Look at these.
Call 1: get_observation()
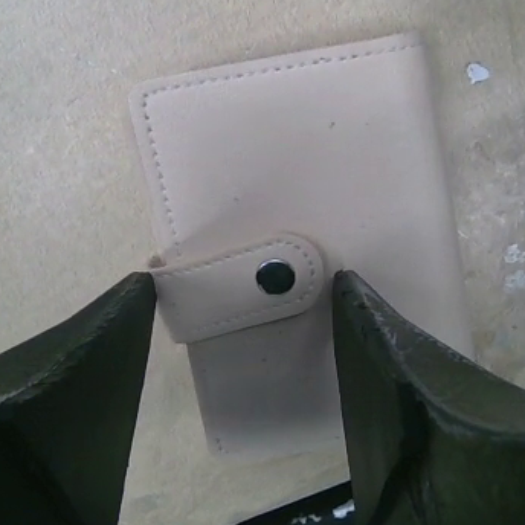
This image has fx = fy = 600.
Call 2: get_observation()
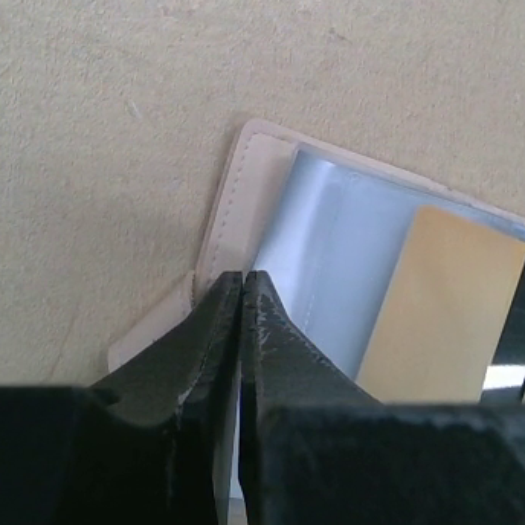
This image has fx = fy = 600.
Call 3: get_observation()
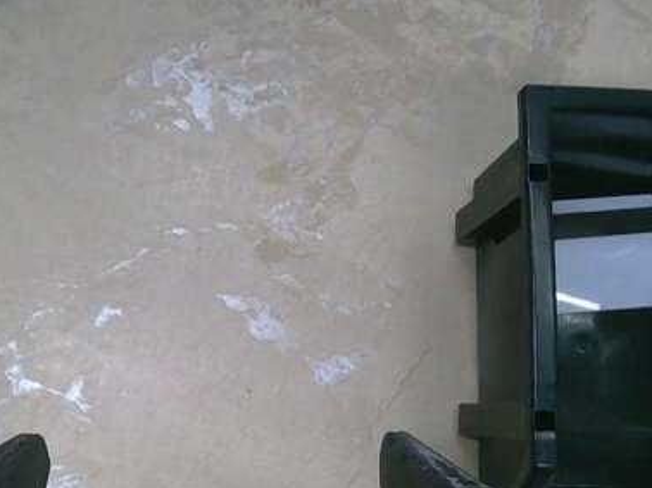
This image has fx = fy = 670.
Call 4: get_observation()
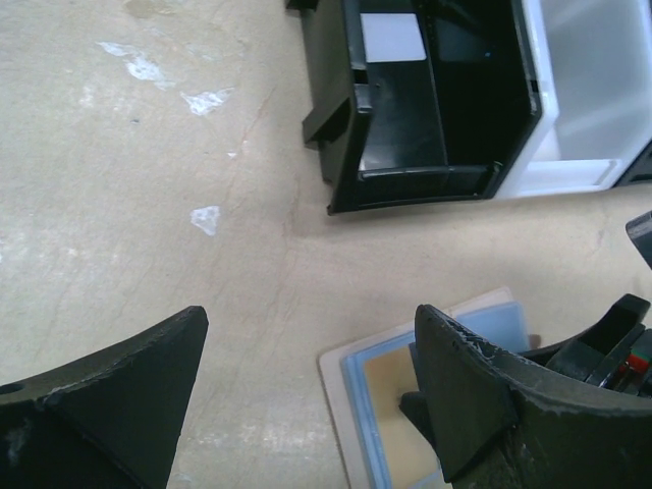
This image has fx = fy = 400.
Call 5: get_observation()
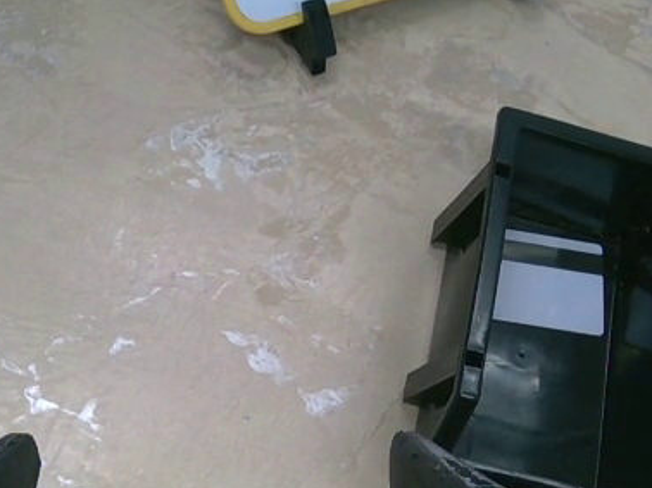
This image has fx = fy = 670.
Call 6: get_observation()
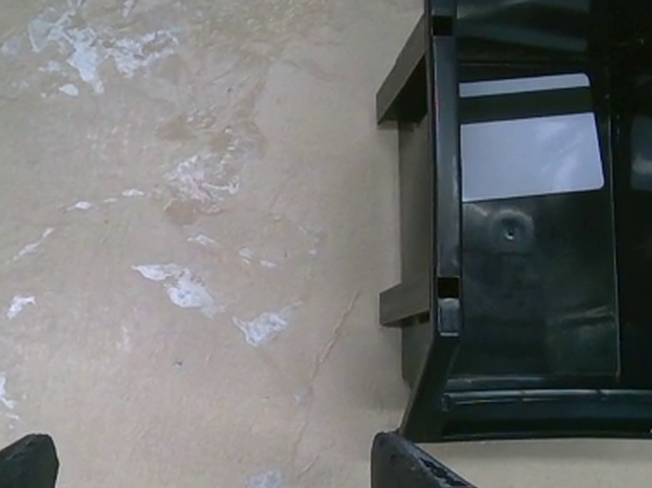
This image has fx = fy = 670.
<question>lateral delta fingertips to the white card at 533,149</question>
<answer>138 mm right to line up with the white card at 533,149.</answer>
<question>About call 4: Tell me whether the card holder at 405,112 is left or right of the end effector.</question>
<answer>For the card holder at 405,112, it's right.</answer>
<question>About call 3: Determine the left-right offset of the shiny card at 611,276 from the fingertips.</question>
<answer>181 mm right, approximately.</answer>
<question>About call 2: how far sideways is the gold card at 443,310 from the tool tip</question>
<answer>I'd say 55 mm right.</answer>
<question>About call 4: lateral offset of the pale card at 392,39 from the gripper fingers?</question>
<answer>It's 54 mm right.</answer>
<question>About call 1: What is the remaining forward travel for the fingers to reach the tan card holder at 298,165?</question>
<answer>Close to 18 mm.</answer>
